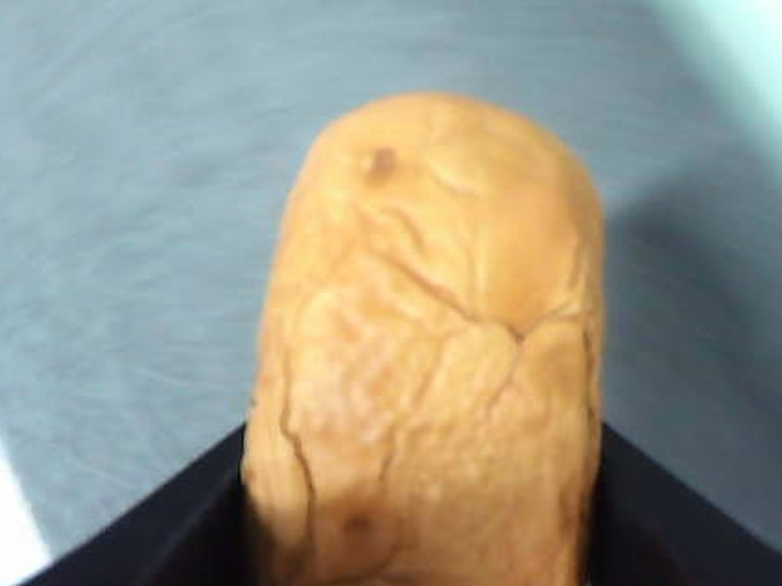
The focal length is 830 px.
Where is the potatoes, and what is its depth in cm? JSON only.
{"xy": [426, 395], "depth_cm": 8.7}
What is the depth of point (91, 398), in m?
0.232
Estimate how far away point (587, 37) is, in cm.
22.4
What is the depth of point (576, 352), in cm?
9.5
